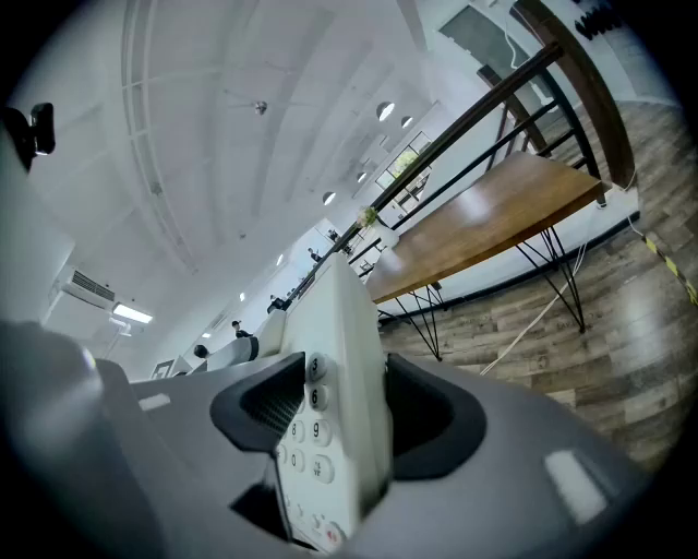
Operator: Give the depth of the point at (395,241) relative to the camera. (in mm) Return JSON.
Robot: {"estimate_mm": 1366}
